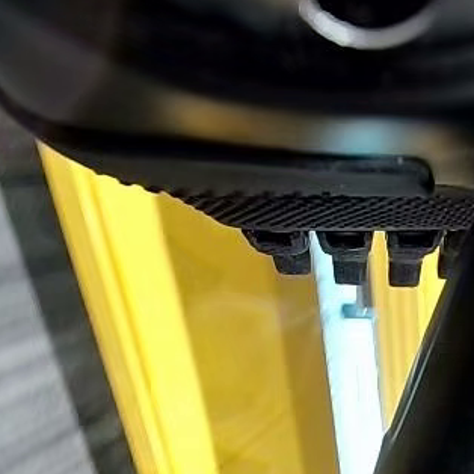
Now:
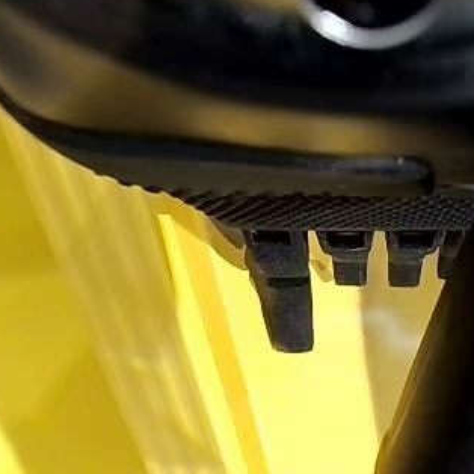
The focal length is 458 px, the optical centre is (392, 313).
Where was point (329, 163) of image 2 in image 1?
on the gripper
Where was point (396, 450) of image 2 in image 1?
on the gripper
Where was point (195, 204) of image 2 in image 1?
on the gripper
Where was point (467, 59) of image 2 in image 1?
on the gripper
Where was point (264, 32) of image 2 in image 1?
on the gripper
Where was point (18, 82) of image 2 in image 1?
on the gripper
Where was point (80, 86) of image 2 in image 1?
on the gripper
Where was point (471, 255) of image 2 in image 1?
on the gripper
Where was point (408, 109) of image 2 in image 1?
on the gripper
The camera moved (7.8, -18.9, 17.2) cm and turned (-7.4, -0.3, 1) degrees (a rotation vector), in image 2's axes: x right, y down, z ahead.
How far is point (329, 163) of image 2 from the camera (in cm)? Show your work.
In image 1: it moves with the camera, so can't triangulate
Depth ≈ 6.1 cm
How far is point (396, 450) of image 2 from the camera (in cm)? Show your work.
In image 1: it moves with the camera, so can't triangulate
Depth ≈ 8.0 cm
